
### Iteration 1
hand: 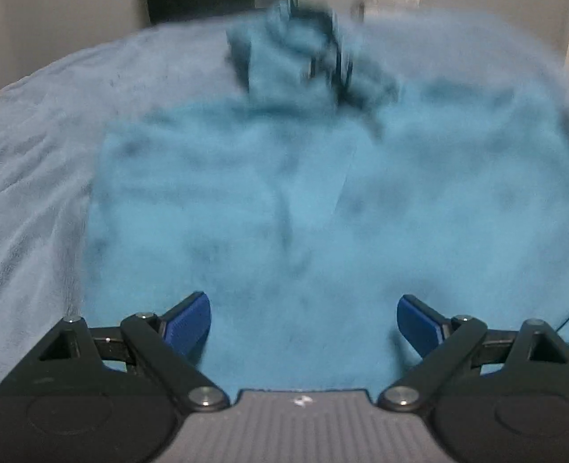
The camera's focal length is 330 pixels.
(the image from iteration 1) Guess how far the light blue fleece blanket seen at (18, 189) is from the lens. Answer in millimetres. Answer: ~304 millimetres

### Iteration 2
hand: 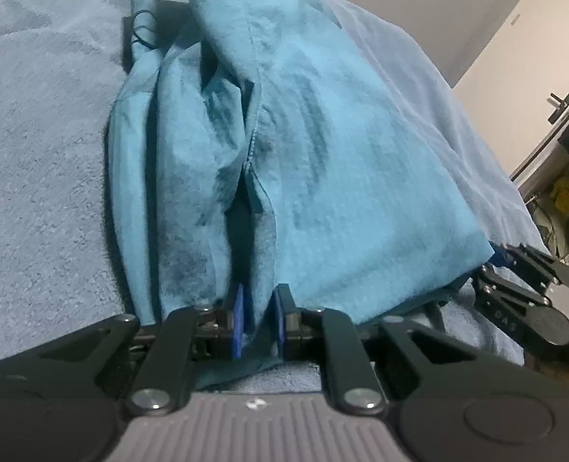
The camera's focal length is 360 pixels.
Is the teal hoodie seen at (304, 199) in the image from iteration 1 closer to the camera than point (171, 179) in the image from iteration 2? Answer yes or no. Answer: no
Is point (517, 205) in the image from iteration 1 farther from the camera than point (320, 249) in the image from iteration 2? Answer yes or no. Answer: yes
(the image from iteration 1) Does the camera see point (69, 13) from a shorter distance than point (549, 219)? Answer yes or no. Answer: no
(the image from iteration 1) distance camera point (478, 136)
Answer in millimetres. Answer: ~347 millimetres
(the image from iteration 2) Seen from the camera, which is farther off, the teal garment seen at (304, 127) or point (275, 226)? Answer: the teal garment seen at (304, 127)
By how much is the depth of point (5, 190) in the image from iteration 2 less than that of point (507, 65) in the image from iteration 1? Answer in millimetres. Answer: 395 millimetres
